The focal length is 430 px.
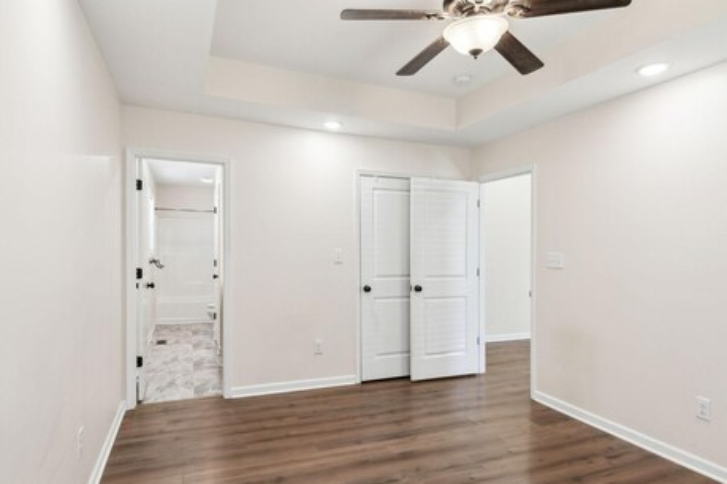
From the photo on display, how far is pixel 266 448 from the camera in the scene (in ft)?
9.23

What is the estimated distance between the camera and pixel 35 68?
148cm

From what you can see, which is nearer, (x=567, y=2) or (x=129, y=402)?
(x=567, y=2)

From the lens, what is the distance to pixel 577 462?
267 cm

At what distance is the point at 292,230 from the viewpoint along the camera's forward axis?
4001 mm

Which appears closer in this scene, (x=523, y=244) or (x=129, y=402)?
(x=129, y=402)

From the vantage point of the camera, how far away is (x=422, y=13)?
211 cm

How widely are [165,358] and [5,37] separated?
183 inches

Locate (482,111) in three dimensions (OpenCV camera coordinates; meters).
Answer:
(1.03, -1.13, 3.81)

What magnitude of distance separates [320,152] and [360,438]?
2535mm

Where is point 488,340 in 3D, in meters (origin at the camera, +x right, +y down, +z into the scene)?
(1.79, 1.43, 6.15)

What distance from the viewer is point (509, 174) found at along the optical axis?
428 cm

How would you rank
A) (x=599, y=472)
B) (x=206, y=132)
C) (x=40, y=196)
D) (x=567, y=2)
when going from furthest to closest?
(x=206, y=132) > (x=599, y=472) > (x=567, y=2) > (x=40, y=196)

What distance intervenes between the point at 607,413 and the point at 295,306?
8.77ft

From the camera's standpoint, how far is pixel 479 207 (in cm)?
469

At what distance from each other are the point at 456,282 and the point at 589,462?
2.12 m

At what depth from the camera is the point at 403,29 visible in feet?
9.33

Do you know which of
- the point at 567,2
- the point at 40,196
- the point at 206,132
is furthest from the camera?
the point at 206,132

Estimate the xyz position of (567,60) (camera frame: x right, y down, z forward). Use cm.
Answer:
(139, -123, 299)

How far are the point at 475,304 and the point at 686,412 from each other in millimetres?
2129

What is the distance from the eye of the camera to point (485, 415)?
3440 mm

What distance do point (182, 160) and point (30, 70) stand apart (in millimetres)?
2352
